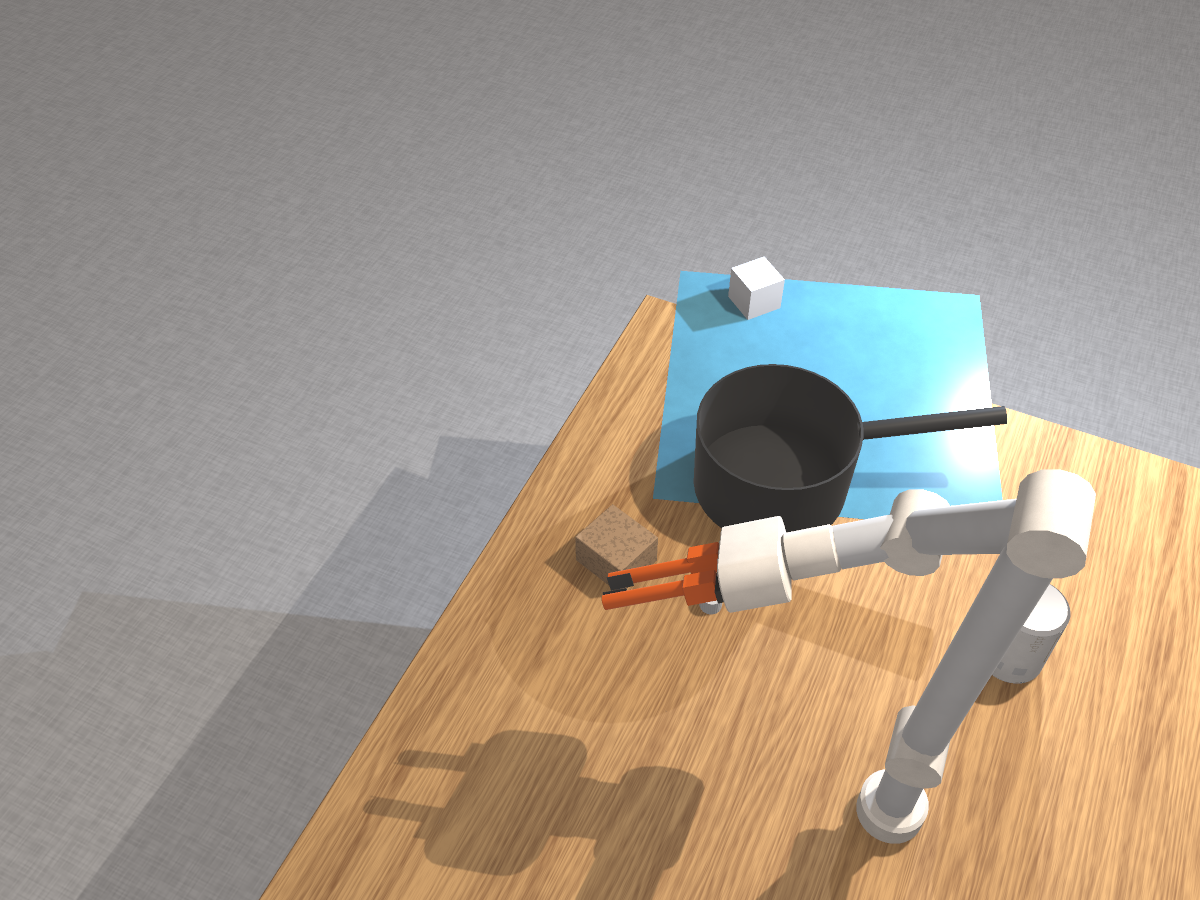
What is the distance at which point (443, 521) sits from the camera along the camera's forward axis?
2432 millimetres

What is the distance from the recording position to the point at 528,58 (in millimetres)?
3503

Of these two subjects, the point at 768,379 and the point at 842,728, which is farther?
the point at 768,379

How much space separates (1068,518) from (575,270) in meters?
2.19

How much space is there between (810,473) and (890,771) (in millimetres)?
488

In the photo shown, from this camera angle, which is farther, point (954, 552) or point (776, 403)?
point (776, 403)

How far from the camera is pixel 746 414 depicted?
1557 millimetres

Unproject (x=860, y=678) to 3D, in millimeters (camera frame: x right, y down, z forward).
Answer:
(294, 258, 1343)

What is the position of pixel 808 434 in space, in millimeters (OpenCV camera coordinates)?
(273, -20, 1562)

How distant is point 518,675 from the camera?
1.35 m

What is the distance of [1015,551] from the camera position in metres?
0.83

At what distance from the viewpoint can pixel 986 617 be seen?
0.92m

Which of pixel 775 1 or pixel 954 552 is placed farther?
pixel 775 1

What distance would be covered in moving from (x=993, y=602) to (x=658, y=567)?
1.090ft

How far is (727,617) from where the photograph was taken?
1395mm

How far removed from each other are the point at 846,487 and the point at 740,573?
1.424 ft

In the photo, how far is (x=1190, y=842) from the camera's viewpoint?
122.2 cm
